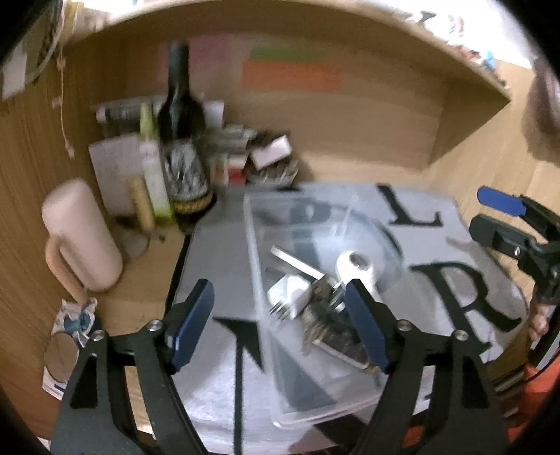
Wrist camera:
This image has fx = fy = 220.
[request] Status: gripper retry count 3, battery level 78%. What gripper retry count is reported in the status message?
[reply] 3 retries.
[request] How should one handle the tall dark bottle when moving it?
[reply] Grip its body firmly and keep it upright.
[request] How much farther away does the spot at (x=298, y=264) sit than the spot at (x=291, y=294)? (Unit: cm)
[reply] By about 6.3 cm.
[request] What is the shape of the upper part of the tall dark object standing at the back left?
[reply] Its upper part is a narrow, upright neck.
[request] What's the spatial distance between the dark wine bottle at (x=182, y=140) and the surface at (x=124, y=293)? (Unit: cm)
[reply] Roughly 22.7 cm in a straight line.
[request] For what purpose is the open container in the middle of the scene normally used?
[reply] It is normally used to store and carry assorted items.
